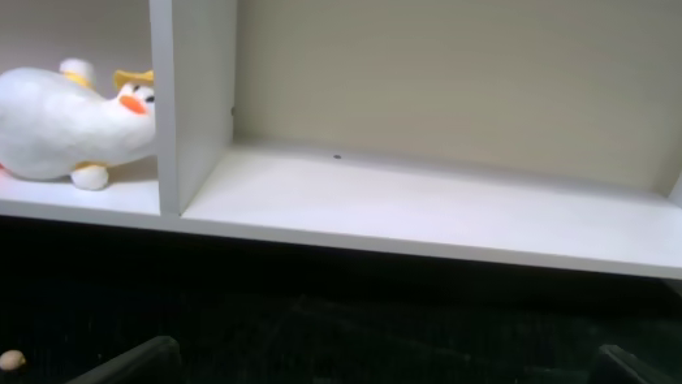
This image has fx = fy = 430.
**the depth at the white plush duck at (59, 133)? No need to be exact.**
approximately 11 inches

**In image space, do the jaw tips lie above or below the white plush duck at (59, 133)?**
below

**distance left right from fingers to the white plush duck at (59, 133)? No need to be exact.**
left by 9 inches

